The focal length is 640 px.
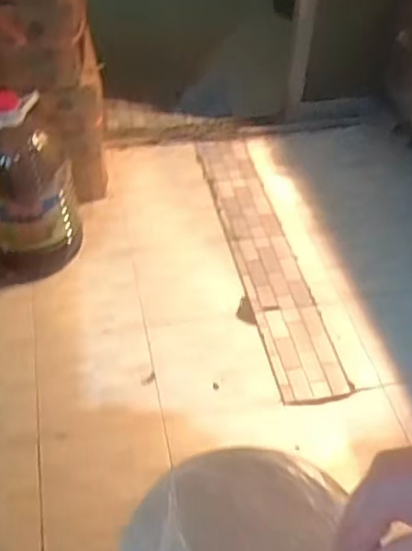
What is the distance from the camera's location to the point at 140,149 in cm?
208.8

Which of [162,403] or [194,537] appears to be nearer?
[194,537]

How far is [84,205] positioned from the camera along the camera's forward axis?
182.4cm

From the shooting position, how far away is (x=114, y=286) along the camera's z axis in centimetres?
174.0

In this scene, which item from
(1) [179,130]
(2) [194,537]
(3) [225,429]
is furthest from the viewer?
(1) [179,130]

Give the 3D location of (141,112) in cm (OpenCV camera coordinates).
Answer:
(-21.9, -55.0, 219.8)

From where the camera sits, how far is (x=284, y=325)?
1691 mm

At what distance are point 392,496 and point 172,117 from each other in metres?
1.94

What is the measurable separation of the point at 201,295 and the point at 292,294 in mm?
251

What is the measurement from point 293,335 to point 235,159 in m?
0.71

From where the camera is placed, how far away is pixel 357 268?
1867 millimetres

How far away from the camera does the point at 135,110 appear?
222.3 centimetres

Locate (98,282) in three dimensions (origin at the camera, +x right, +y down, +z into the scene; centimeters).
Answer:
(-29.1, 2.0, 172.6)

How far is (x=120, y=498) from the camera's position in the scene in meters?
1.36

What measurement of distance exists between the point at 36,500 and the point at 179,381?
1.441 feet

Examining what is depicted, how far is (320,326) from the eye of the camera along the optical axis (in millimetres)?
1711

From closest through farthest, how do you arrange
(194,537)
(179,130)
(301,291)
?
(194,537)
(301,291)
(179,130)

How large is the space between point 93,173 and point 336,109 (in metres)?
0.96

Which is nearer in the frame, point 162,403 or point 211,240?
point 162,403

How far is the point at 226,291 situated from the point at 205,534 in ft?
3.49

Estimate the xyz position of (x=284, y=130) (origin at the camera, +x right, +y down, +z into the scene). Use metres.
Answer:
(0.269, -0.495, 2.240)

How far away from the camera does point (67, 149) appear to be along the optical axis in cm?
170.0

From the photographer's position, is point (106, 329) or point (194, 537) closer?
point (194, 537)
